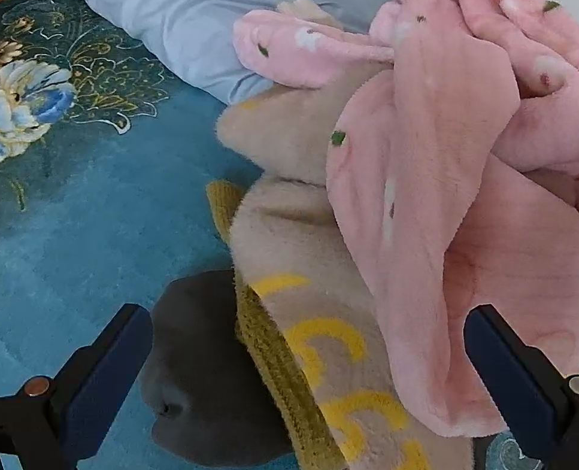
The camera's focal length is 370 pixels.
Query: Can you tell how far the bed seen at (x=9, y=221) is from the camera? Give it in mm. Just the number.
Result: 298
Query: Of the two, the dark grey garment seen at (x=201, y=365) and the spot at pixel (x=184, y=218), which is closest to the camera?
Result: dark grey garment seen at (x=201, y=365)
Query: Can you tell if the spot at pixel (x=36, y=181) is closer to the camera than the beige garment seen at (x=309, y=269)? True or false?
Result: False.
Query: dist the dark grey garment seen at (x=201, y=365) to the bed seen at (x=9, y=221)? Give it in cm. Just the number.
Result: 24.7
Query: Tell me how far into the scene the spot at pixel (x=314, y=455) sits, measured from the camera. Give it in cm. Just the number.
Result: 24.1
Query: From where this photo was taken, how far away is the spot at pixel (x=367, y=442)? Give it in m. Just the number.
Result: 0.238
